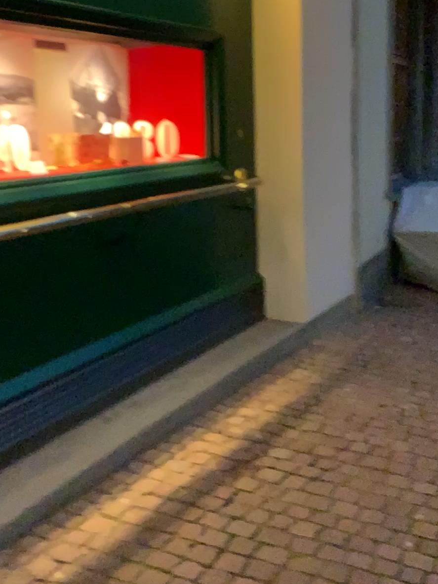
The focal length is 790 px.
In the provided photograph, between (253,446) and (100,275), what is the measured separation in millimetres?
995

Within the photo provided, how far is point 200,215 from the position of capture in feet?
14.1

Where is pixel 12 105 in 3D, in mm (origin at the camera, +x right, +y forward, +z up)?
(-985, 3666, 888)

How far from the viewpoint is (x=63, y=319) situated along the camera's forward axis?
10.9 ft

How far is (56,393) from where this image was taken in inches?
128

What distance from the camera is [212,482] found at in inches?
123

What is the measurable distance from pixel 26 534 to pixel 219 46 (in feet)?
9.38

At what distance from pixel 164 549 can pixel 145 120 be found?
265cm

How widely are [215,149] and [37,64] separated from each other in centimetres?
115

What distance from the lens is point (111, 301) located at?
362 centimetres

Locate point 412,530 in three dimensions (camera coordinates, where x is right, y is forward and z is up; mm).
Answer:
(665, 2836, -821)

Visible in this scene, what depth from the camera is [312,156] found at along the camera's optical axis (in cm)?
491

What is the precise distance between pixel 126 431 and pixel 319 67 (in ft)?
8.71

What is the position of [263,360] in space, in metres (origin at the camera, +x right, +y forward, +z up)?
(0.25, 4.53, -0.39)

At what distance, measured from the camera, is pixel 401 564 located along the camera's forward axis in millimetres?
2629

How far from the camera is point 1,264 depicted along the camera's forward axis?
294 centimetres

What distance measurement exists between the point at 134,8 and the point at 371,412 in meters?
2.24

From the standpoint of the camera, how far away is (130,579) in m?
2.48
